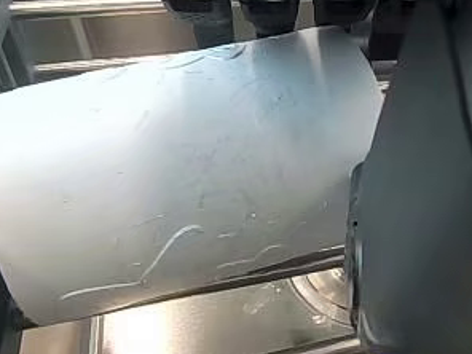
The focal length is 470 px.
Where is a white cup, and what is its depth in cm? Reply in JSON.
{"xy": [171, 166], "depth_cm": 10.4}
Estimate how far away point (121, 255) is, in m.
0.107
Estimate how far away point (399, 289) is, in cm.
7.6
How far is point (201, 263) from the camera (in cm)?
11.1
